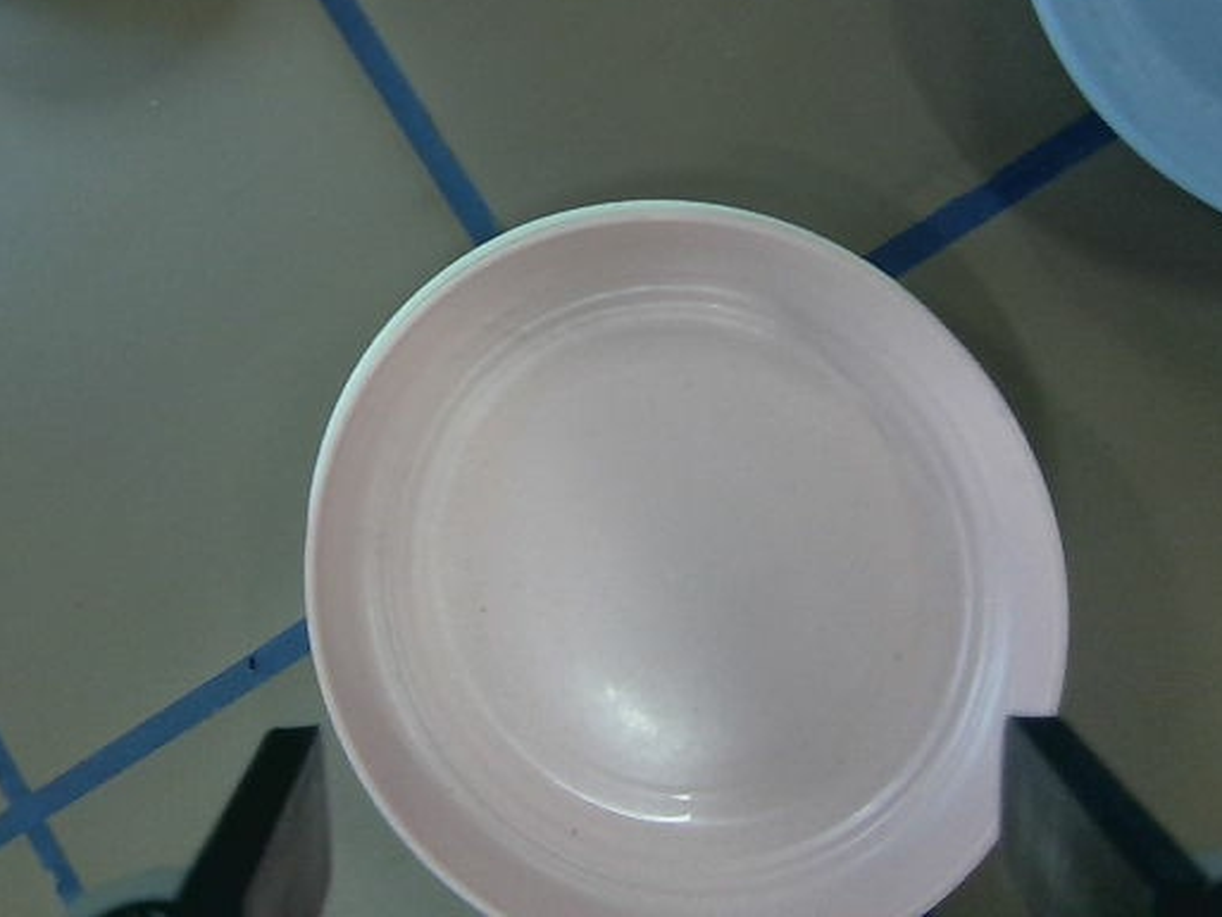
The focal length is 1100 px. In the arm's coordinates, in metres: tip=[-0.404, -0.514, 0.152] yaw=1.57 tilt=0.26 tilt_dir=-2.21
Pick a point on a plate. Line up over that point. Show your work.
Plate: pixel (689, 589)
Spot straight below the gripper: (735, 570)
Error right in the picture ~ -0.013 m
Error up in the picture ~ -0.006 m
Picture right, in the arm's axes = (cos(yaw), sin(yaw)) = (cos(1.57), sin(1.57)) = (0.001, 1.000)
Picture up, in the arm's axes = (-sin(yaw), cos(yaw)) = (-1.000, 0.001)
Move = error right * picture right + error up * picture up = -0.013 * (0.001, 1.000) + (-0.006) * (-1.000, 0.001) = (0.006, -0.013) m
Target = tip + move = (-0.404, -0.514) + (0.006, -0.013) = (-0.398, -0.527) m
Distance to move = sqrt(0.006**2 + (-0.013)**2) = 0.014 m
Already lined up (within 0.02 m)? 0.014 < 0.02, so yes
